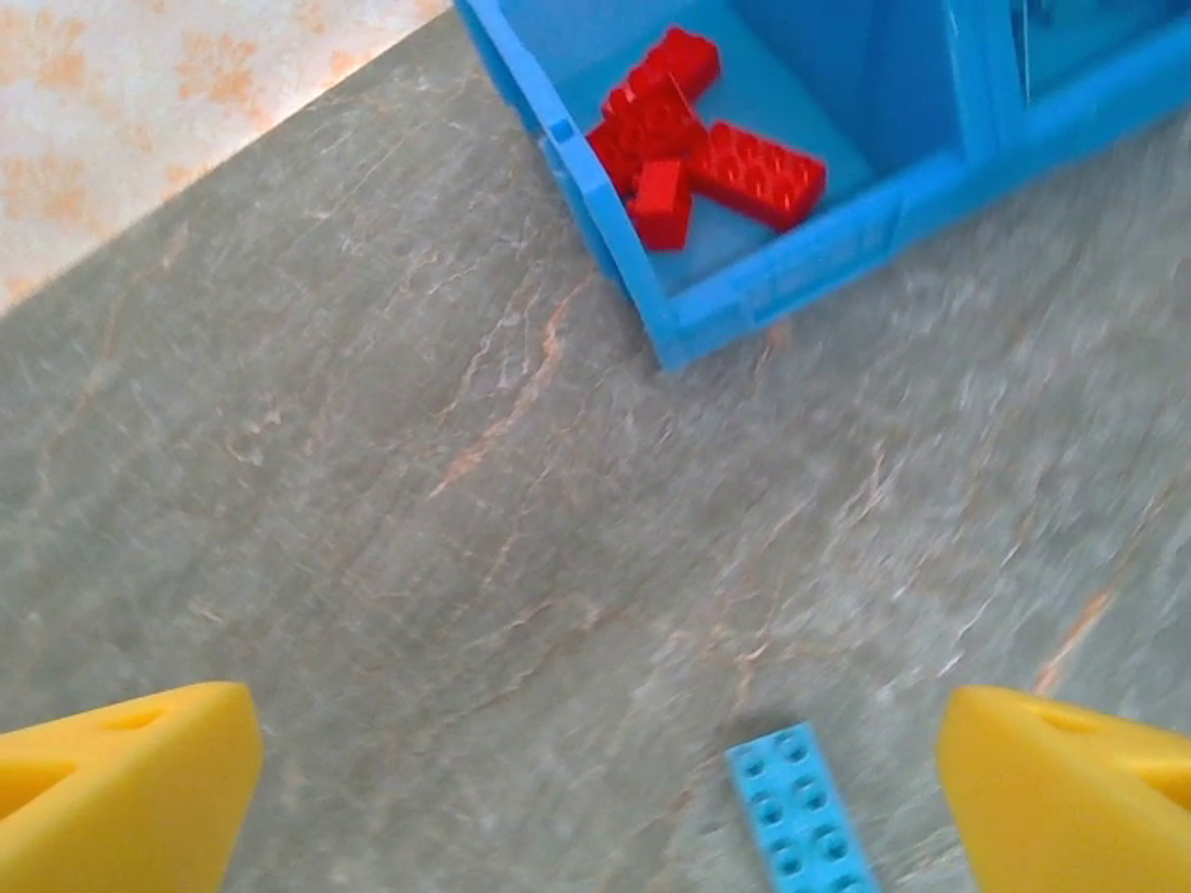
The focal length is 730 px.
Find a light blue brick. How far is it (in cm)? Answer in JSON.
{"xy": [801, 810], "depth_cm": 25.5}
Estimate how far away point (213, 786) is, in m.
0.084
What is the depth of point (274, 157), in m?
0.490
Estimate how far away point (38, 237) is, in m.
0.506
